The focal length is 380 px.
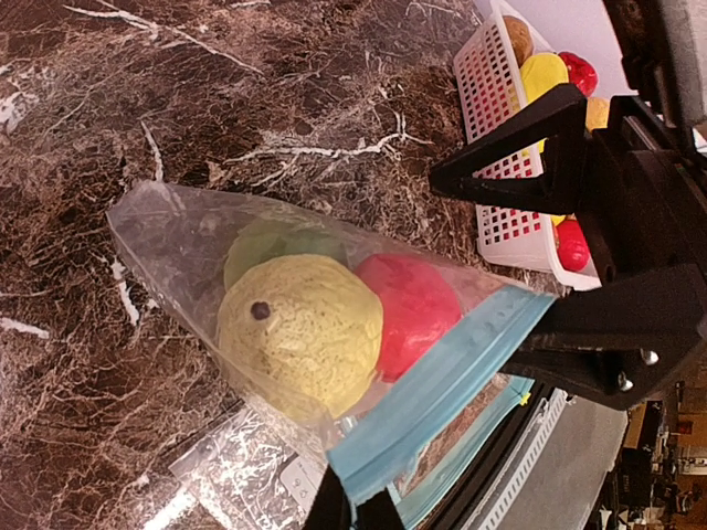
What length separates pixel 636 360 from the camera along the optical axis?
0.093 m

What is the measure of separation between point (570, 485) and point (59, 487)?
71.2 centimetres

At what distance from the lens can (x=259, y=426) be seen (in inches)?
9.07

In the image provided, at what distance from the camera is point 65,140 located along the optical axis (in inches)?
7.10

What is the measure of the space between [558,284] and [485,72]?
0.336m

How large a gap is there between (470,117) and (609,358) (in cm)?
36.5

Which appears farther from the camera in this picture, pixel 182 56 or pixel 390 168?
pixel 390 168

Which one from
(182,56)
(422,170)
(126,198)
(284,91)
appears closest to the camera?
(126,198)

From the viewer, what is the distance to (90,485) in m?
0.161

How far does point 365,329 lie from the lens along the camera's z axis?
14.4 centimetres

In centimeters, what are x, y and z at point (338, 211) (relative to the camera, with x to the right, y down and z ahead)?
(-0.4, -4.3, 29.5)

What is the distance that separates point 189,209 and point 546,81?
1.122 ft

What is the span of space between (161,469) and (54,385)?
0.081m

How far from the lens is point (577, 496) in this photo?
526mm

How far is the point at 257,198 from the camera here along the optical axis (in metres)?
0.254

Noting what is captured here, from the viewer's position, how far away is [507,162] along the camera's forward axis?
0.346m

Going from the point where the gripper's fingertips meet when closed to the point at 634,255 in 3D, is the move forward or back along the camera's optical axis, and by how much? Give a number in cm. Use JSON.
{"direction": "forward", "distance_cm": 2.3}

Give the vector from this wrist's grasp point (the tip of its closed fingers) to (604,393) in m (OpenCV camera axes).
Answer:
(0.087, -0.010, 0.011)

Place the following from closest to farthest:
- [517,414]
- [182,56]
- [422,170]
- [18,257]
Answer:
[18,257]
[182,56]
[422,170]
[517,414]

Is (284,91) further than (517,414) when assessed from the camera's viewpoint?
No

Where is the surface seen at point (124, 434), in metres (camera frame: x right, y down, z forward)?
(-0.128, 0.098, 0.181)

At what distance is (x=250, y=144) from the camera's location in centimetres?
25.7

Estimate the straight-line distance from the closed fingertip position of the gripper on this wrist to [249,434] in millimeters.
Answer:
158

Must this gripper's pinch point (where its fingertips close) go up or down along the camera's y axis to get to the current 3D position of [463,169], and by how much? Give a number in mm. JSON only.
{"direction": "up", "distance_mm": 96}

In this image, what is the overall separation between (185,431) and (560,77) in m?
0.441

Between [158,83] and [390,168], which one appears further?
[390,168]

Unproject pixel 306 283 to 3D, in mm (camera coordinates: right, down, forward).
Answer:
(-14, 6, 144)
